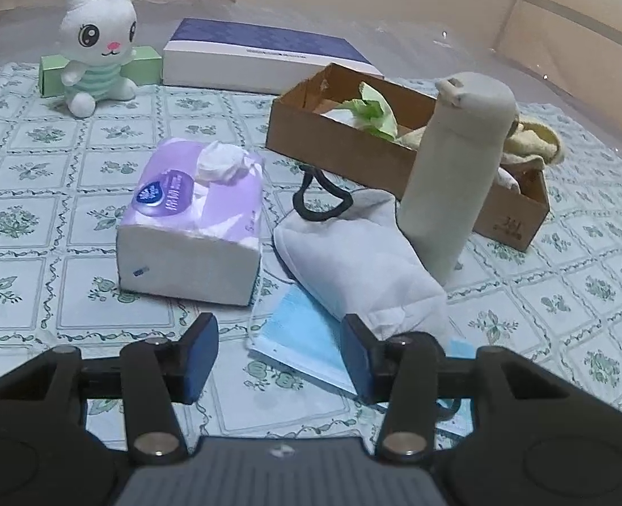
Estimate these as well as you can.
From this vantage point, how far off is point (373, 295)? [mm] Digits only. 278
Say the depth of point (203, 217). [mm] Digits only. 267
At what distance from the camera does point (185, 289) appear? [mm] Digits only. 286
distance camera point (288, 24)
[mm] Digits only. 1060
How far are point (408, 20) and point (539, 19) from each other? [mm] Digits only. 607
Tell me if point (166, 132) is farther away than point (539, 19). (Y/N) N
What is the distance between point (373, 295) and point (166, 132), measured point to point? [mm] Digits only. 341
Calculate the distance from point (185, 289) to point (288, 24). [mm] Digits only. 1019
